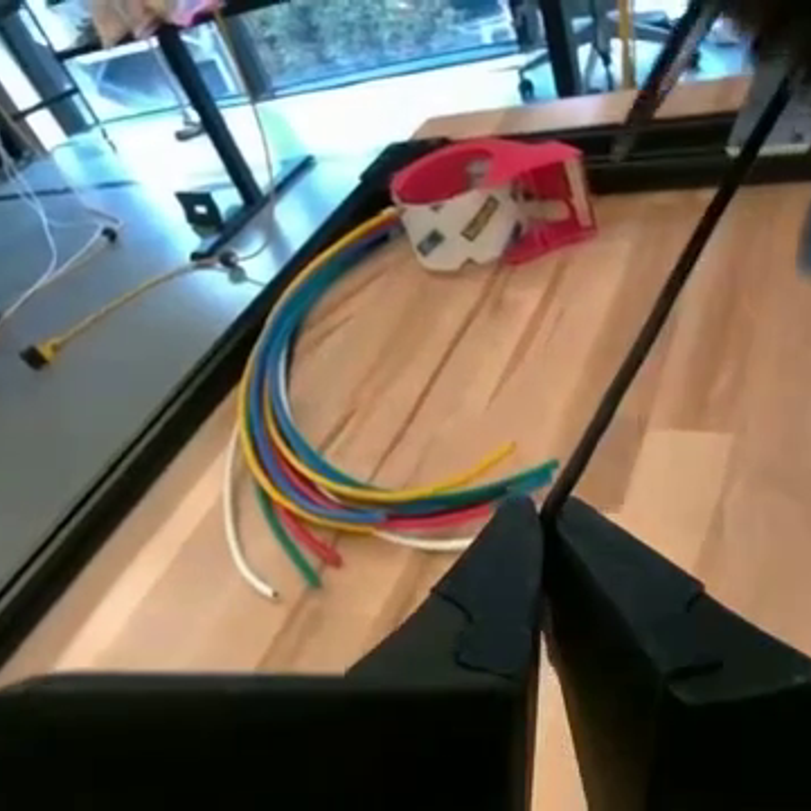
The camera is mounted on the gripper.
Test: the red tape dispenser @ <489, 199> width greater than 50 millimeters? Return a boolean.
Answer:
true
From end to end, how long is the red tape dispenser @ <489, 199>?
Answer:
122 millimeters or so.
